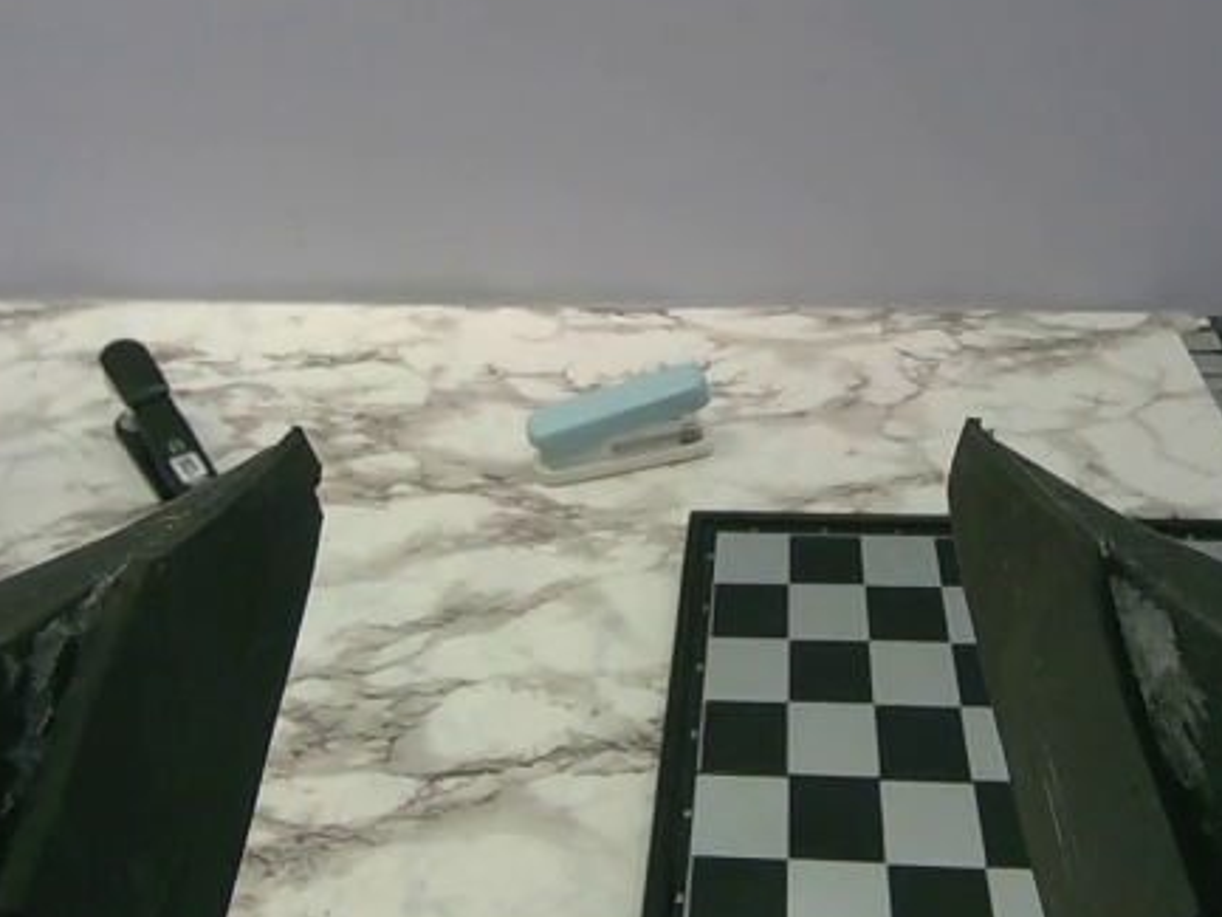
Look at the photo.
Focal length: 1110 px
Input: I'm about to grab the stapler at column 633, row 427. How wide is it?
Output: Around 5 cm across.
Input: how long the stapler at column 633, row 427 is?
Output: About 10 cm, I think.
Input: how far away is the stapler at column 633, row 427 from the camera in this shot
Output: It's about 63 cm away.
